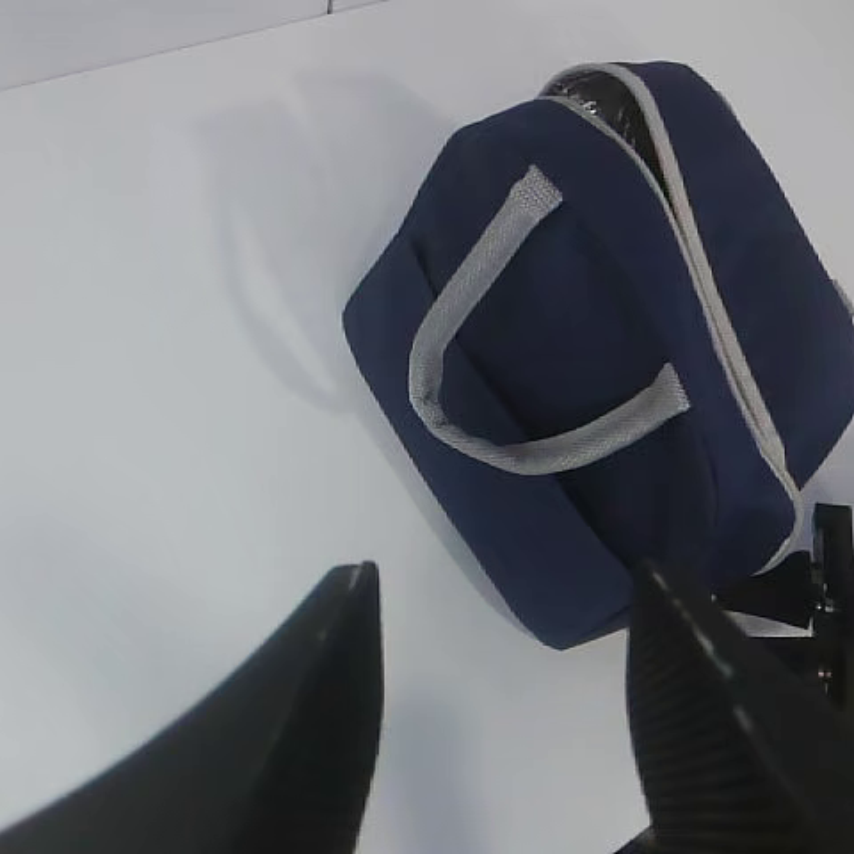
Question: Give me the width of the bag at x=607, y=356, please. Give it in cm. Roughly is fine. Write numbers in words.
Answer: Twenty-four centimetres.

